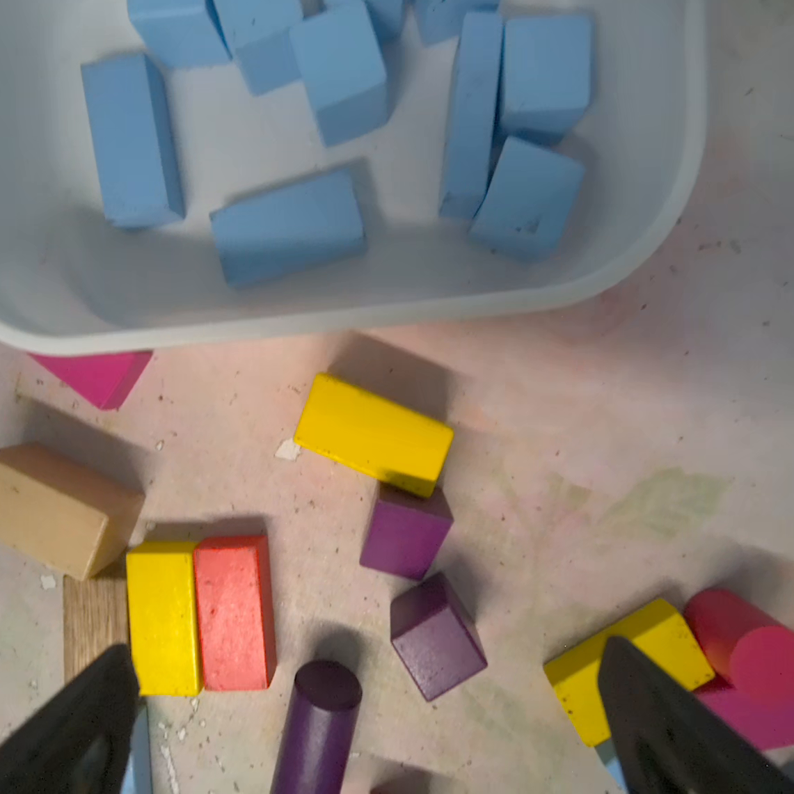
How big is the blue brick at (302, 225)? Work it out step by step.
Actual size: about 5.9 cm
Edge pixels: (218, 250), (358, 209)
Size in the image = sqrt((358 - 218)^2 + (250 - 209)^2) = 146 px
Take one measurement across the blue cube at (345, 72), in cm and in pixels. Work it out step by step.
Actual size: about 2.9 cm
Edge pixels: (306, 86), (383, 60)
Size in the image = sqrt((383 - 306)^2 + (86 - 60)^2) = 81 px
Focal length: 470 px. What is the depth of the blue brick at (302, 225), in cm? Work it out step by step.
Depth = focal length * actual size / size in the image = 470 * 5.9 / 146 = 19.0 cm
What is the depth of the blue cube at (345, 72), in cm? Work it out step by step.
Depth = focal length * actual size / size in the image = 470 * 2.9 / 81 = 16.8 cm
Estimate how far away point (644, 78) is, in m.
0.153
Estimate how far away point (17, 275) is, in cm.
17.3
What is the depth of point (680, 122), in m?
0.137
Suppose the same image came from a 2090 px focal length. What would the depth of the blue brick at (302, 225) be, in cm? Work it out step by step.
Depth = focal length * actual size / size in the image = 2090 * 5.9 / 146 = 84.5 cm
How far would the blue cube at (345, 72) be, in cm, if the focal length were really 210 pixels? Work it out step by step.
Depth = focal length * actual size / size in the image = 210 * 2.9 / 81 = 7.5 cm
